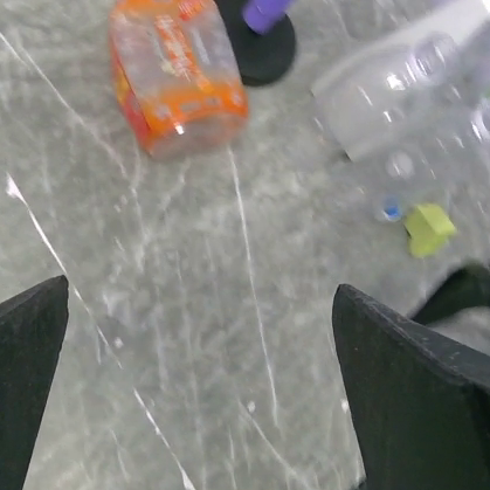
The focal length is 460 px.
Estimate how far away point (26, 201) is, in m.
0.396
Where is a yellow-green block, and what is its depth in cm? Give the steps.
Location: (428, 225)
Opposite edges: (409, 245), (443, 211)
Apparent size = √((443 - 409)² + (245 - 211)²) = 48 px
Real size ≈ 5.3 cm
Distance = focal length × real size / apparent size = 460 × 5.3 / 48 = 50.8 cm
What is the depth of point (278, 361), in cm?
45.6
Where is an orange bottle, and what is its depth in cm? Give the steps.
Location: (179, 88)
Opposite edges: (114, 66), (226, 33)
Apparent size = √((226 - 114)² + (66 - 33)²) = 117 px
Real size ≈ 10.7 cm
Distance = focal length × real size / apparent size = 460 × 10.7 / 117 = 42.1 cm
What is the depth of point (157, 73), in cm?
39.0
